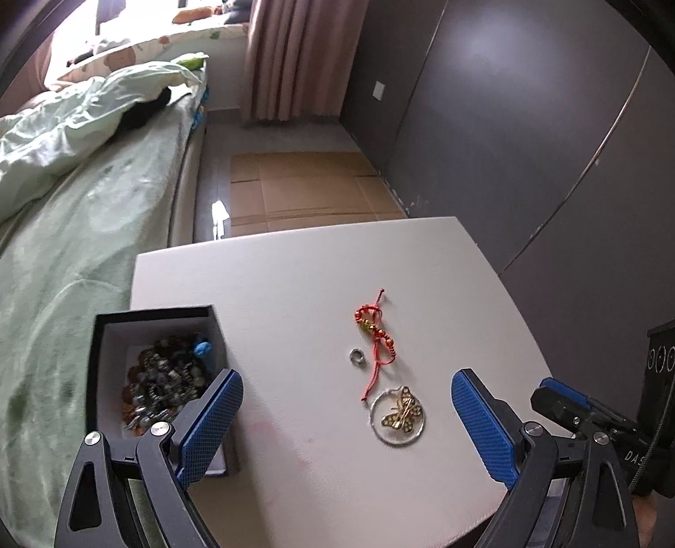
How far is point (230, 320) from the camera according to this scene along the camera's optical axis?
0.23 metres

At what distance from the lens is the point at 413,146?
95.6cm

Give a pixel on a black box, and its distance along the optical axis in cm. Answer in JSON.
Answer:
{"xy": [158, 322], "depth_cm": 16.7}

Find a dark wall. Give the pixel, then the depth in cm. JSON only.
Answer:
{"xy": [543, 132], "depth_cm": 45.4}

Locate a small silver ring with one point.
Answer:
[356,356]

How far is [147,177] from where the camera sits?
1.144 ft

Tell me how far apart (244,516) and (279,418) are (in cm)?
8.7

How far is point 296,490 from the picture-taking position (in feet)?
0.50

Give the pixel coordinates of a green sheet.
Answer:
(67, 233)

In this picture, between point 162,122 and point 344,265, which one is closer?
point 344,265

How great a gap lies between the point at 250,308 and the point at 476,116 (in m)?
0.81

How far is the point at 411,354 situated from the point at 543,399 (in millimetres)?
132

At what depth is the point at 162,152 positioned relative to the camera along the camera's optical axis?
0.41 metres

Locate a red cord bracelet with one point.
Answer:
(374,335)

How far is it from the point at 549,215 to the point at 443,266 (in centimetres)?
43.4

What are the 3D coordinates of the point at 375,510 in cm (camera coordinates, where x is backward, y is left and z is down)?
(-14.9, -2.8, 17.9)

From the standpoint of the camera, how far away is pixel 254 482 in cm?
15.0

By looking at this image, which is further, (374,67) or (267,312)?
(374,67)

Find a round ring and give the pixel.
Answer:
(372, 425)

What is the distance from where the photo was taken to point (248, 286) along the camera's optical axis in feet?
0.83

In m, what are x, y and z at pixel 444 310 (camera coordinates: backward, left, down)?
(-0.278, -0.116, 0.039)

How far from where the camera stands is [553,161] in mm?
451

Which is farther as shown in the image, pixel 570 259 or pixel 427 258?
pixel 570 259
